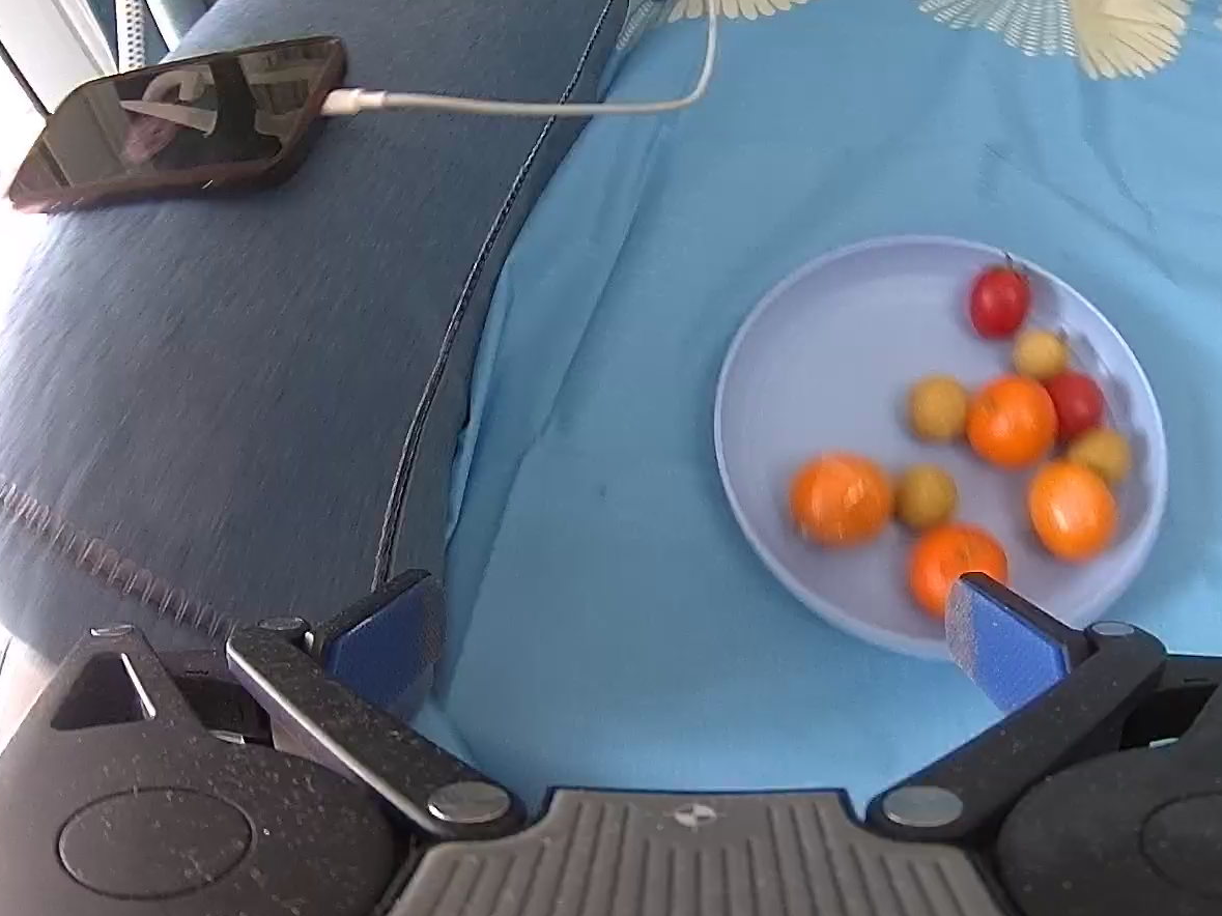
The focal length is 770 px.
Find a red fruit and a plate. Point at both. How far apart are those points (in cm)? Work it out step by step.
Red fruit: at (1001, 295), depth ≈ 33.4 cm
Plate: at (823, 361), depth ≈ 34.2 cm
Gap in the image plane ≈ 8.9 cm
Depth gap = 34.2 - 33.4 = 0.8 cm
Total distance = sqrt(gap in the image plane^2 + depth gap^2) = sqrt(8.9^2 + 0.8^2) = 8.9 cm
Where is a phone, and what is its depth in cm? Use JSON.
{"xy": [206, 122], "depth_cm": 23.4}
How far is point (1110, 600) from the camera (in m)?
0.264
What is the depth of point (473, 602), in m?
0.307
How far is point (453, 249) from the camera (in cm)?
33.1
